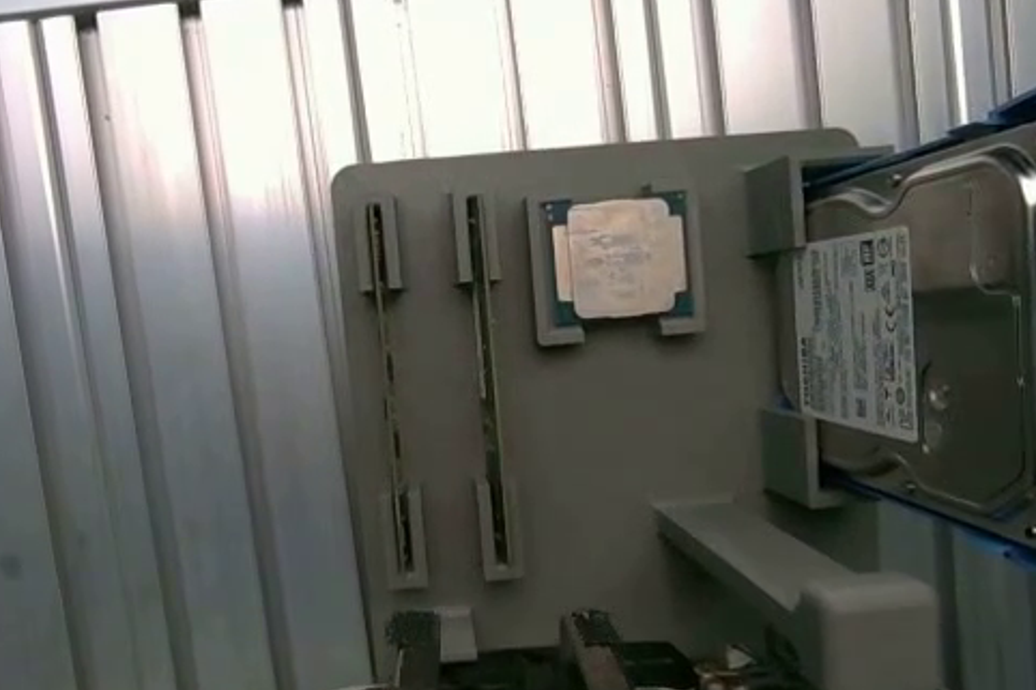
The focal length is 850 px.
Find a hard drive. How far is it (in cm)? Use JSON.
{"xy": [955, 353], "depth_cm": 21.8}
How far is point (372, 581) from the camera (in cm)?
33.6
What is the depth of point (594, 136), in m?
0.33
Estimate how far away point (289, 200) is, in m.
0.33
